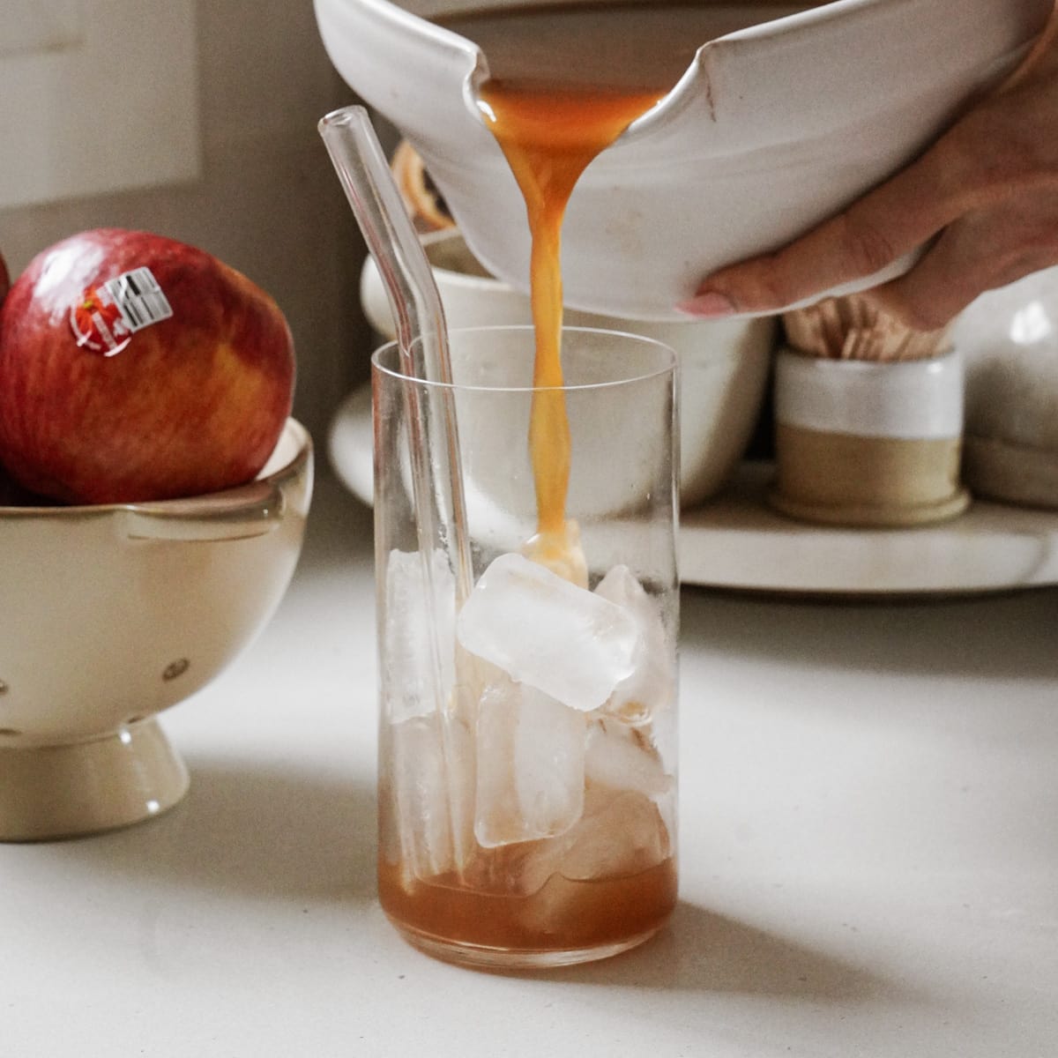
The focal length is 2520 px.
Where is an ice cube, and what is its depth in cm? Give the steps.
Pixel: (418, 635)
Edges: (413, 715), (420, 552)
Size in the image = sqrt((420 - 413)^2 + (715 - 552)^2) = 163 px
Physical size ≈ 4.0 cm
Depth = focal length * physical size / size in the image = 2520 * 4.0 / 163 = 61.8 cm
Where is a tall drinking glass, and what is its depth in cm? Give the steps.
Pixel: (531, 655)
Edges: (520, 962), (531, 332)
Size in the image = sqrt((531 - 520)^2 + (962 - 332)^2) = 630 px
Physical size ≈ 15.2 cm
Depth = focal length * physical size / size in the image = 2520 * 15.2 / 630 = 60.8 cm
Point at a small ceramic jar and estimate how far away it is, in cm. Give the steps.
Pixel: (868, 440)
Edges: (777, 432), (961, 446)
Size in the image = sqrt((961 - 777)^2 + (446 - 432)^2) = 185 px
Physical size ≈ 6.2 cm
Depth = focal length * physical size / size in the image = 2520 * 6.2 / 185 = 84.5 cm
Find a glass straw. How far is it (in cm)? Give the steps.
Pixel: (412, 334)
Edges: (356, 106), (437, 668)
Size in the image = sqrt((437 - 356)^2 + (668 - 106)^2) = 568 px
Physical size ≈ 13.7 cm
Depth = focal length * physical size / size in the image = 2520 * 13.7 / 568 = 60.8 cm
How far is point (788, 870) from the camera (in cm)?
66.5
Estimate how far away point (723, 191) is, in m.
0.61
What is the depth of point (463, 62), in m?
0.60
